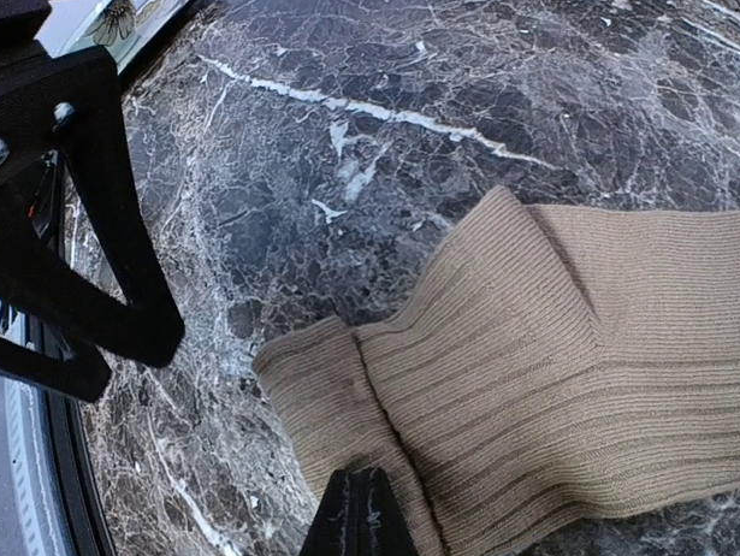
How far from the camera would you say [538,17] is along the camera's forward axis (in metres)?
0.140

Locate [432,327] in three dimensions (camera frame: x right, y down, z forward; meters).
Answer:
(0.017, 0.014, 0.111)

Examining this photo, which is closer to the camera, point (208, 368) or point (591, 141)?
point (591, 141)

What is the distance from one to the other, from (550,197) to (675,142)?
48 mm

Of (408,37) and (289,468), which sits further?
(408,37)

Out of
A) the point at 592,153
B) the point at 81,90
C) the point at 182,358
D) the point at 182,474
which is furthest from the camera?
the point at 182,358

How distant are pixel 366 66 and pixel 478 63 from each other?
0.176ft

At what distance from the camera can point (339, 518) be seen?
2.79 inches

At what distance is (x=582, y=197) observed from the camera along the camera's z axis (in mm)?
109

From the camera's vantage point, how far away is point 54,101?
64 millimetres

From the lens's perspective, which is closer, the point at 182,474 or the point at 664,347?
the point at 664,347

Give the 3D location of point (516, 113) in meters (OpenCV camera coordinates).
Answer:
(0.051, -0.057, 0.129)

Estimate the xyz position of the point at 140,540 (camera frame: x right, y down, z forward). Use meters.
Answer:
(-0.100, 0.116, 0.136)

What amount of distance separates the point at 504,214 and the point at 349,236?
0.182ft

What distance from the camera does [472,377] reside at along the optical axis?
0.100 m

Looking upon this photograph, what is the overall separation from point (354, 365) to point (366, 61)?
13.8 centimetres

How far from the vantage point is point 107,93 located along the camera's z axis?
0.253 feet

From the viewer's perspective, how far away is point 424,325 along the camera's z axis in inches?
4.43

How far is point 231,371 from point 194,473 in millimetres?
44

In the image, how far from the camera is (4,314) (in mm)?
299

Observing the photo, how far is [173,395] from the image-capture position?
6.05 inches

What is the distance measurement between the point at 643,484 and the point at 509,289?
5.9 centimetres

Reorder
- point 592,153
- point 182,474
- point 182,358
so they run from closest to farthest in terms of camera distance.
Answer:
1. point 592,153
2. point 182,474
3. point 182,358
